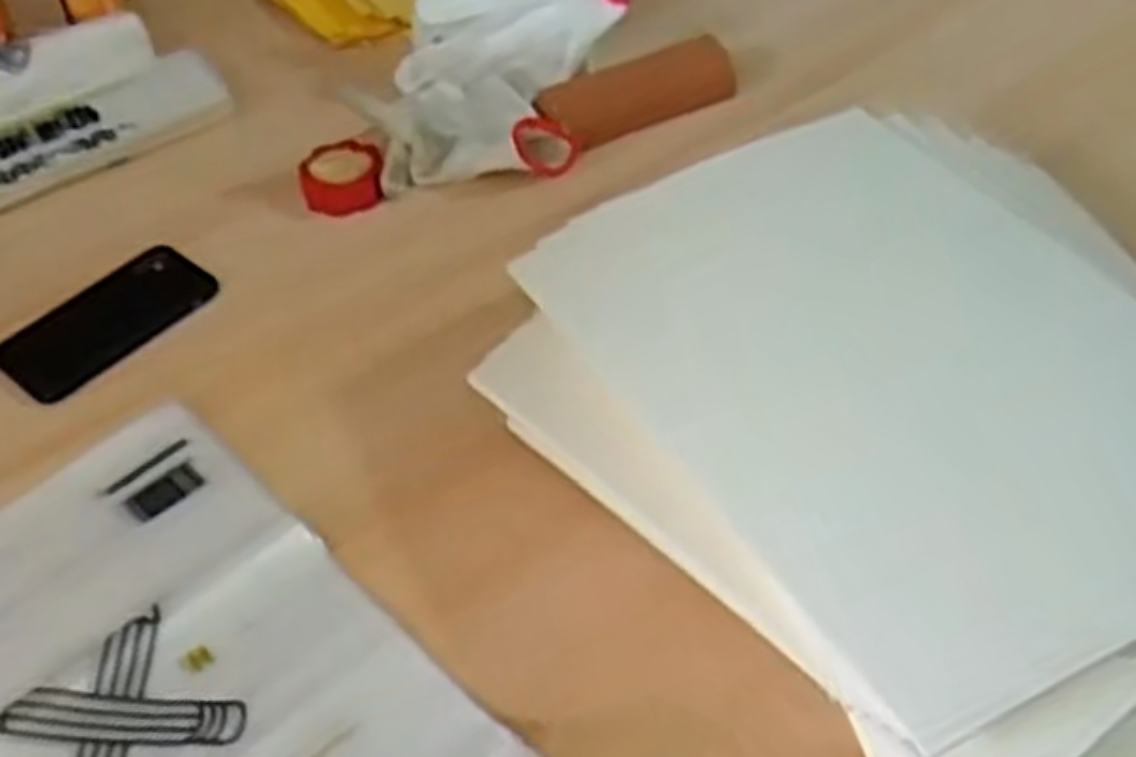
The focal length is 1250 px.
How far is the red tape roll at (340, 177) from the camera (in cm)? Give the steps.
Opposite edges: (297, 175), (381, 175)
Actual size ~ 6.3 cm
Size in the image = 381 - 297 = 84 px
Depth = focal length * actual size / size in the image = 1250 * 6.3 / 84 = 93.8 cm
